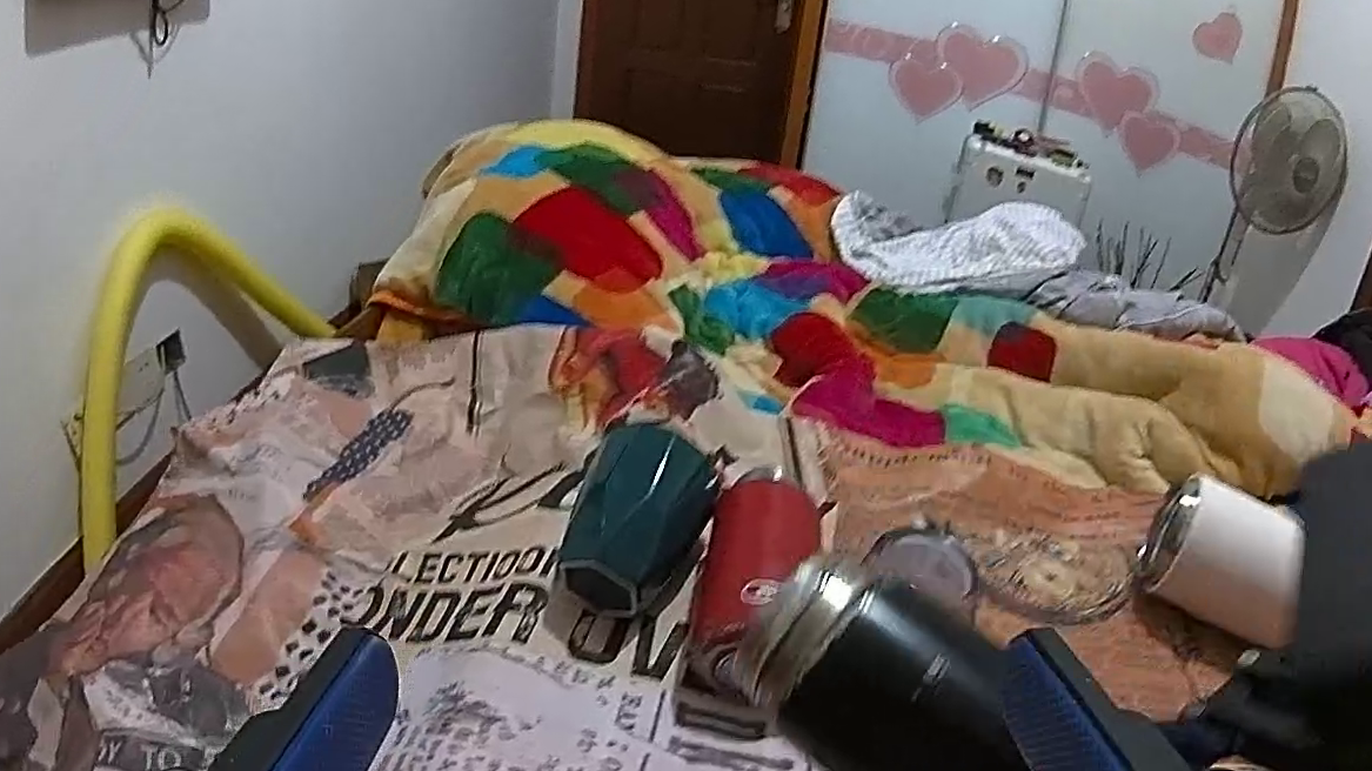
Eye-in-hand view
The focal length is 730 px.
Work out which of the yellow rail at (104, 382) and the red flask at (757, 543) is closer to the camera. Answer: red flask
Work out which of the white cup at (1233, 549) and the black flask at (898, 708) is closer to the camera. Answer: black flask
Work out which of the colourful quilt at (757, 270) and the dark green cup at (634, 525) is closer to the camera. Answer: dark green cup
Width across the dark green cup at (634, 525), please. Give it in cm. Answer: 6.6
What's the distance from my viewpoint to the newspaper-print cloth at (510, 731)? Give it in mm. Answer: 309
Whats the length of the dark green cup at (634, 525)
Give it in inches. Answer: 4.0
